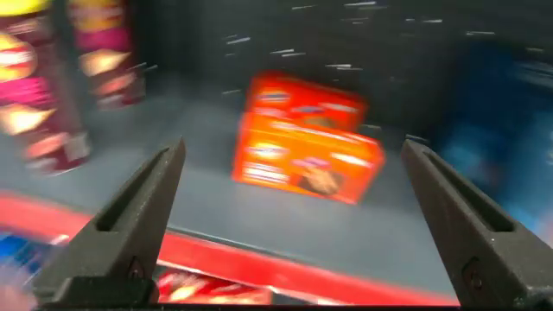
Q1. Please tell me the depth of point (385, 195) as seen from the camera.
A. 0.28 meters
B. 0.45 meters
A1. B. 0.45 meters

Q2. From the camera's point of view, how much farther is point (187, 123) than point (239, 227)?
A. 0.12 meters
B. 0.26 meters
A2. A. 0.12 meters

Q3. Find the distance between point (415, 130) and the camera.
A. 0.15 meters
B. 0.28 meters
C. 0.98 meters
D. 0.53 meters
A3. D. 0.53 meters

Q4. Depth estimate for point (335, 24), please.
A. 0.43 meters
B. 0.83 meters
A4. A. 0.43 meters

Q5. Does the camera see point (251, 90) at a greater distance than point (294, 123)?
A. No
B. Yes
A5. B. Yes

